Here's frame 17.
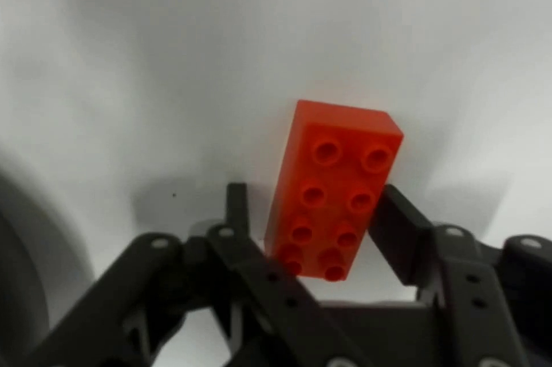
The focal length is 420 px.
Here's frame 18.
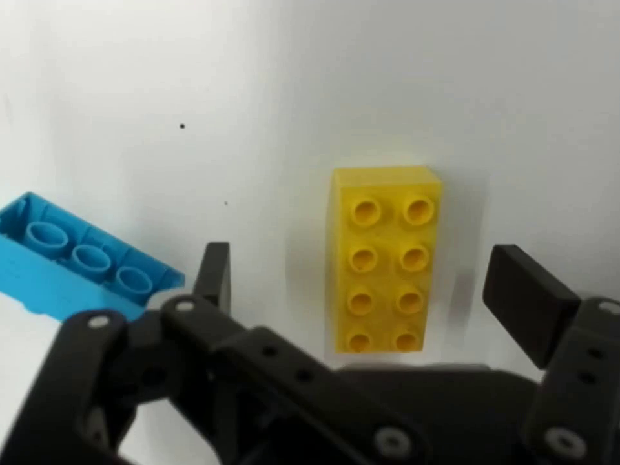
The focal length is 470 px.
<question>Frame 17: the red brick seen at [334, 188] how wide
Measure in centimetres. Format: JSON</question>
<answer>{"estimate_cm": 3.4}</answer>
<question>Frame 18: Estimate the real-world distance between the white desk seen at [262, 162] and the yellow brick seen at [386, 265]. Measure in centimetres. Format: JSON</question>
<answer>{"estimate_cm": 5.5}</answer>
